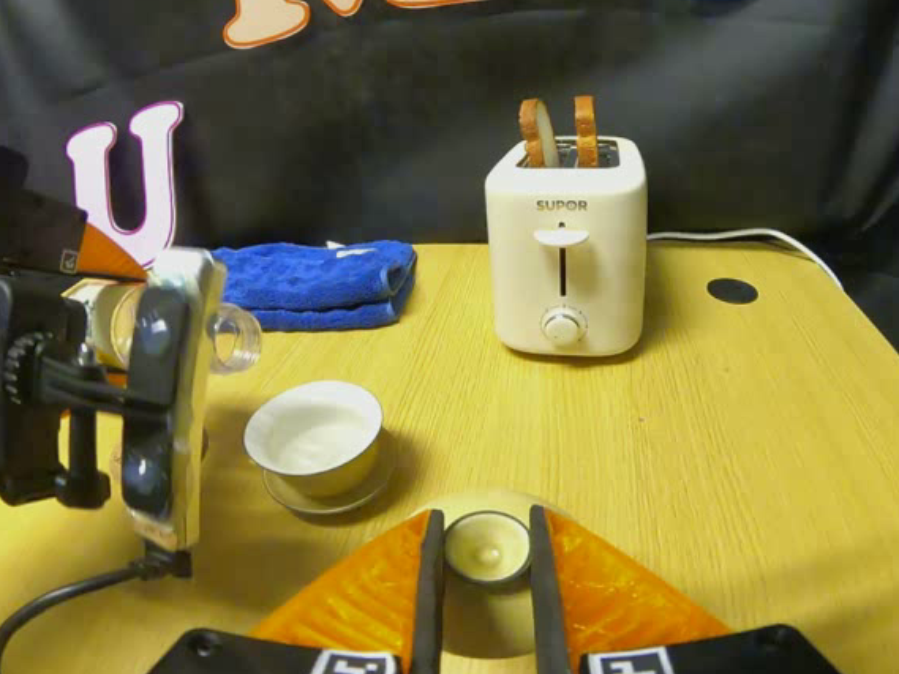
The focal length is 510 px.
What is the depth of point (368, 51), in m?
0.541
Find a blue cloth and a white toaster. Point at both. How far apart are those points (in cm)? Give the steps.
Blue cloth: pixel (308, 288), depth ≈ 50.9 cm
White toaster: pixel (569, 213), depth ≈ 34.7 cm
Gap across the image ≈ 25.1 cm
Depth gap = 50.9 - 34.7 = 16.2 cm
Straight-line distance = √(gap across the image² + depth gap²) = √(25.1² + 16.2²) = 29.9 cm
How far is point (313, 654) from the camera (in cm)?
6.4
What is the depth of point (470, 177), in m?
0.622
